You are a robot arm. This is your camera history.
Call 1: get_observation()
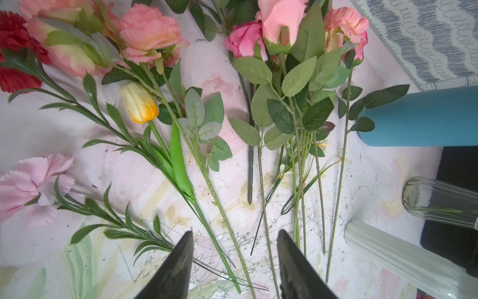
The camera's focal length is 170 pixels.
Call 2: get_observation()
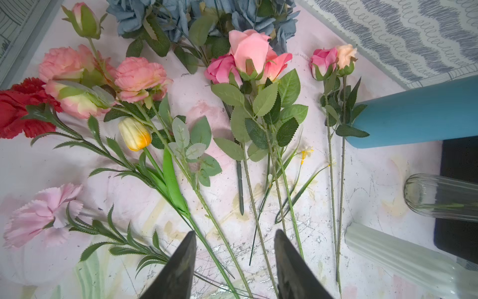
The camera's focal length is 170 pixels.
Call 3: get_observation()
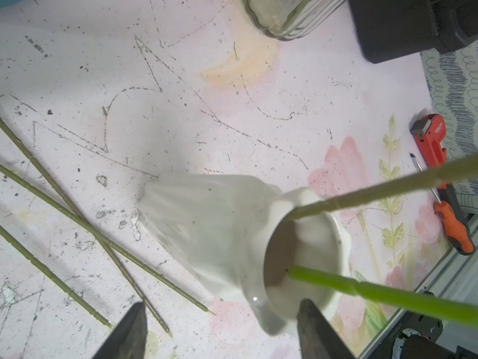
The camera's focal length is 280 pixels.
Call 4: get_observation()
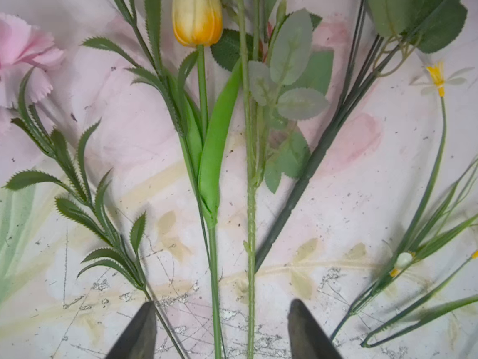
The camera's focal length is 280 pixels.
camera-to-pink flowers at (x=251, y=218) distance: 20.1 centimetres.
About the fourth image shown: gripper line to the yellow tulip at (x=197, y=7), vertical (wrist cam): 8.8 centimetres up.
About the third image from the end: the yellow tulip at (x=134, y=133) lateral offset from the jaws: 13.2 centimetres left.
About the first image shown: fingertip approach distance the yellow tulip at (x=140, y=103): 12.1 centimetres.
